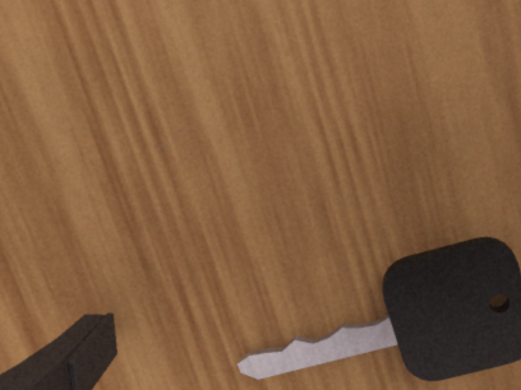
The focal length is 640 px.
What two moves in the plane perpendicular to the gripper's axis would put the TCP in line with the key located at 429,317? (Unit: cm)
right by 1.5 cm; up by 0.4 cm
Robot, how far are your fingertips from the spot at 32,108? (Unit: cm)
7.5 cm
How far does the TCP still need to travel forward to reach the level of the spot at 40,250? (Unit: cm)
0.5 cm
Straight-line distance, gripper fingertips to the spot at 106,126? (Unit: cm)
6.3 cm
wrist view, how much up or down to line the jaws with the spot at 40,250? (Unit: cm)
up by 1.6 cm
Relative to the gripper, is the spot at 40,250 on the left?
yep
